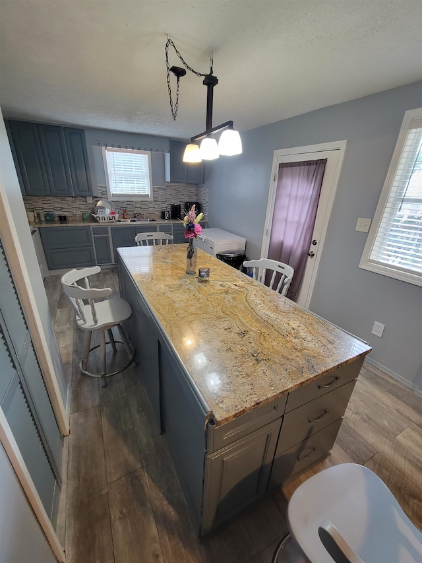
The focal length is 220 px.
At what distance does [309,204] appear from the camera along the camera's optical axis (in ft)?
8.46

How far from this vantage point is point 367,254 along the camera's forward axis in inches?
84.4

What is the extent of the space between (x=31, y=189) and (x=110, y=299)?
3.05m

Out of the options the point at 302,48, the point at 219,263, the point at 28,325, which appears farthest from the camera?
the point at 219,263

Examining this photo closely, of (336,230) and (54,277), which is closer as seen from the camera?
(336,230)

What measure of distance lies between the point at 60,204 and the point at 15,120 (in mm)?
1258

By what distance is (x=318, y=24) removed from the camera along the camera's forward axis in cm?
122

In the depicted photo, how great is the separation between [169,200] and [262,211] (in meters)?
2.40

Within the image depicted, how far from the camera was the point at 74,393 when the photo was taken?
178 cm

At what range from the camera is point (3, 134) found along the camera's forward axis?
1.14 meters

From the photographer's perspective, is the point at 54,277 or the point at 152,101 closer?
the point at 152,101

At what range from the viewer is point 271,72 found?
1729 millimetres

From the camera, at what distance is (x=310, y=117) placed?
8.07ft

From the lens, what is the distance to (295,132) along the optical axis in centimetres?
267

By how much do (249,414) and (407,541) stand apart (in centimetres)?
59

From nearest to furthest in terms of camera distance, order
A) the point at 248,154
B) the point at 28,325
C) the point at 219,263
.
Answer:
the point at 28,325
the point at 219,263
the point at 248,154

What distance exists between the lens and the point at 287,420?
97cm

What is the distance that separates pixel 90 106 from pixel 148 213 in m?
2.26

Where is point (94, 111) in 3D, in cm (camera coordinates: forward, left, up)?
(277, 144, 210)

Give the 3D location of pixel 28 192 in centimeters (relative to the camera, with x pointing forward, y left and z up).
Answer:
(363, 296, 144)

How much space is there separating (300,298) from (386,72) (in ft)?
7.07

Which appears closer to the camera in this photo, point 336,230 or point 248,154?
point 336,230

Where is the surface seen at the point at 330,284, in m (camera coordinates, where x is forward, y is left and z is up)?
(2.53, -1.34, -0.04)
